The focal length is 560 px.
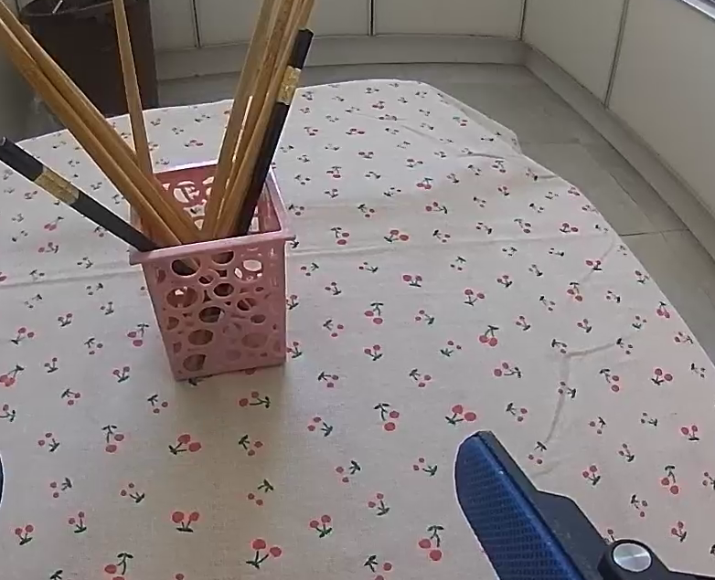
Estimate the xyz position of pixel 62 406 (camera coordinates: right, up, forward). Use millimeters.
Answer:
(-167, -69, 288)

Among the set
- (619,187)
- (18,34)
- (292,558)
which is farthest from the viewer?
(619,187)

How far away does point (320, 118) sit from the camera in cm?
53.5

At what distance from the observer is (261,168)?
28.4cm

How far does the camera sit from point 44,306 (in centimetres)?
34.1

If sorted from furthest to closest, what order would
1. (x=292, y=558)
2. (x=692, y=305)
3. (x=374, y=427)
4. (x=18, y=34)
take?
(x=692, y=305)
(x=374, y=427)
(x=292, y=558)
(x=18, y=34)

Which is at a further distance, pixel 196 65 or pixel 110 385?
pixel 196 65

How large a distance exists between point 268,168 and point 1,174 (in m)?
0.35

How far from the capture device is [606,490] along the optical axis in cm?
27.6

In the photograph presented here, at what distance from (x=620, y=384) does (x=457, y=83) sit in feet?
3.56

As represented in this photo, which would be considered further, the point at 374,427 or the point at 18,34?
the point at 374,427

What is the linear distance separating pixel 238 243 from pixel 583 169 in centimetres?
94.4

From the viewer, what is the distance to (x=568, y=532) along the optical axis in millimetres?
78

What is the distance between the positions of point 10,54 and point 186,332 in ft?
0.55

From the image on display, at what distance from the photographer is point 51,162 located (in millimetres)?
472

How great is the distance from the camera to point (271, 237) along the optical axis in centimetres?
25.3

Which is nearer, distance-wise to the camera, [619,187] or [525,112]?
[619,187]

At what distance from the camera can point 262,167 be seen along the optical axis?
0.28 metres

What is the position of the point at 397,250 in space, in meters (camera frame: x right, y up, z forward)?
(0.029, 0.028, 0.403)

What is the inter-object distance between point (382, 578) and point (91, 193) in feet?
1.22

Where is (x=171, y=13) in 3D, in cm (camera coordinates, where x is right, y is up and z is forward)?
(-38.2, 61.2, 108.1)

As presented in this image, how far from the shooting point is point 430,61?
1319 millimetres

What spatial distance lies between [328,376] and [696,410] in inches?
9.60
